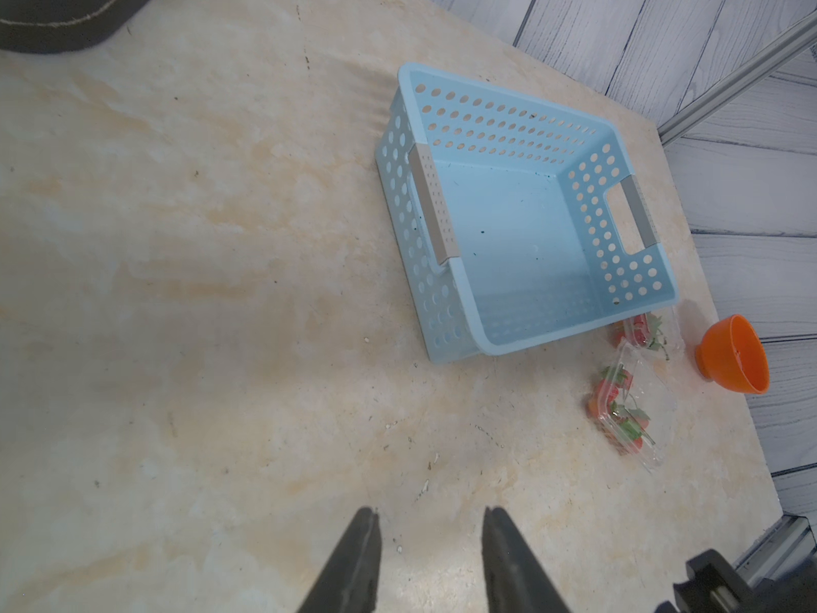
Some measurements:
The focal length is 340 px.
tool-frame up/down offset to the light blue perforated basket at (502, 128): up by 9 cm
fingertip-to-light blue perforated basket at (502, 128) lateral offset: right by 9 cm
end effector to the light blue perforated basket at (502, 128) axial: 32 cm
